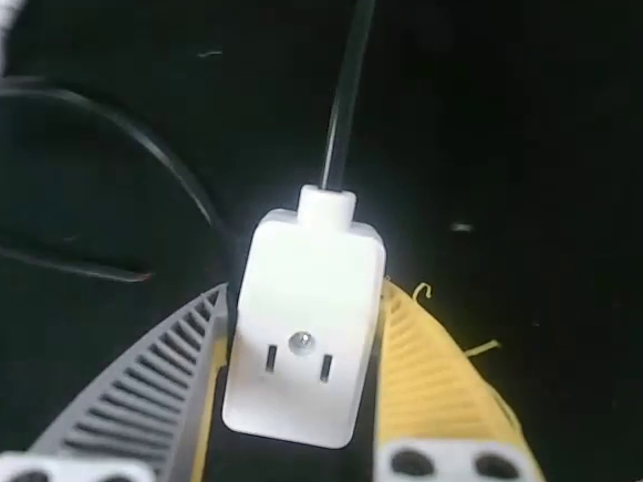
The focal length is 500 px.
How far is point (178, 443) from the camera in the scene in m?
0.081

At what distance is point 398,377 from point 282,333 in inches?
1.27

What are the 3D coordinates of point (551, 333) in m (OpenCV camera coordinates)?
(0.094, 0.038, 0.212)

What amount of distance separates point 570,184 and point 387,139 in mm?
75

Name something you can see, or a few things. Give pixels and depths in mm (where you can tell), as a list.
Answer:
- white outlet socket [311, 255]: 121 mm
- black cord [346, 84]

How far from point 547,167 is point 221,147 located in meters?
0.129

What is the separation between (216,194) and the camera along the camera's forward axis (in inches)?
7.62

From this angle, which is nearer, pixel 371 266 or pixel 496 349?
pixel 371 266

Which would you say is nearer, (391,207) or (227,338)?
(227,338)

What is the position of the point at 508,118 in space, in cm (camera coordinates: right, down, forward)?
(7.3, -4.8, 20.2)

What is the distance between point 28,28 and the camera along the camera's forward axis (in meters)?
0.181

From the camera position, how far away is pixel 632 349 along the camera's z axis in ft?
0.705

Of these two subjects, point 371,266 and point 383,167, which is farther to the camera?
point 383,167

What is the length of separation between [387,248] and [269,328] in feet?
0.302

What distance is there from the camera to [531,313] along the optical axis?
210 millimetres

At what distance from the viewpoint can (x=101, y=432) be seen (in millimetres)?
80

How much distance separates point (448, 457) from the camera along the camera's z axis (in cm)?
7.6

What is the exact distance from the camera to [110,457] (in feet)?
0.252
